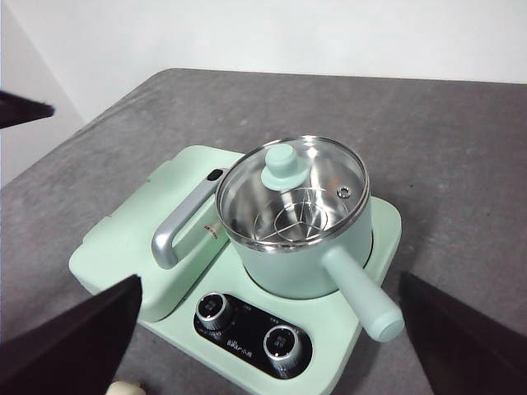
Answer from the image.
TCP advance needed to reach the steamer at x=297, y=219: 10 in
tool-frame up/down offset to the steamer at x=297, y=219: 4 in down
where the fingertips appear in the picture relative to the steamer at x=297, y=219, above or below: below
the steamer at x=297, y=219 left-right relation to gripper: right
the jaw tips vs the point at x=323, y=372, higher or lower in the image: higher
